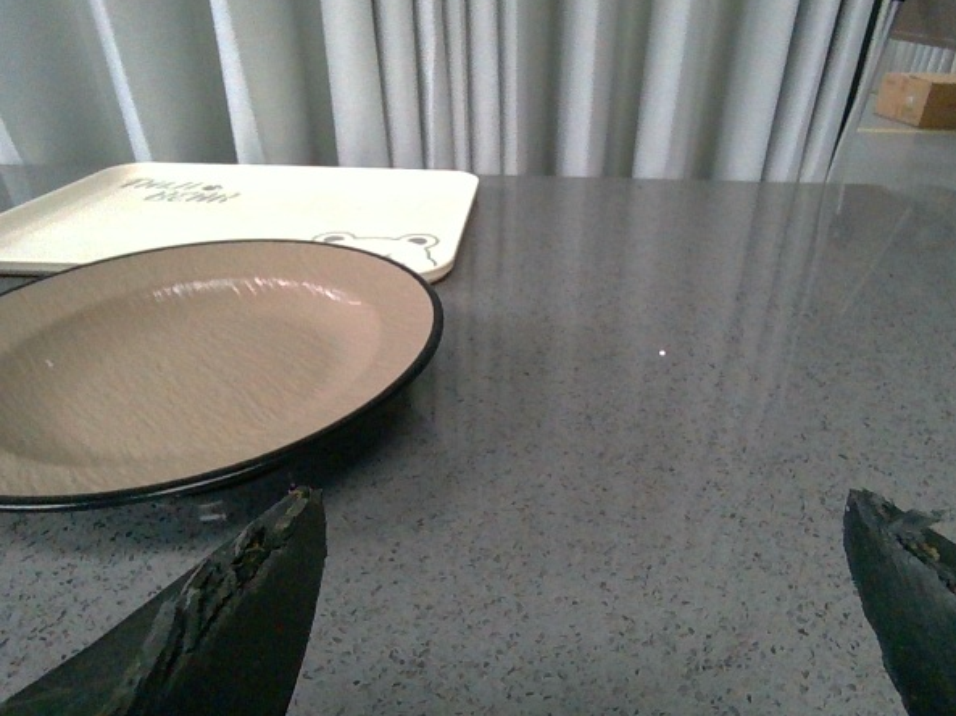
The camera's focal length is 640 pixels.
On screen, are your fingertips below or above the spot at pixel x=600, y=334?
below

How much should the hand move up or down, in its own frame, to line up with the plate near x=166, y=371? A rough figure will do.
down by 9 centimeters

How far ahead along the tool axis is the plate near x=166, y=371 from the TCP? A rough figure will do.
19 centimeters

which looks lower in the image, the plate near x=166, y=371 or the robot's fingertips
the robot's fingertips

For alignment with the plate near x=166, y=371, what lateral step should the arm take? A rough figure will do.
left by 18 centimeters

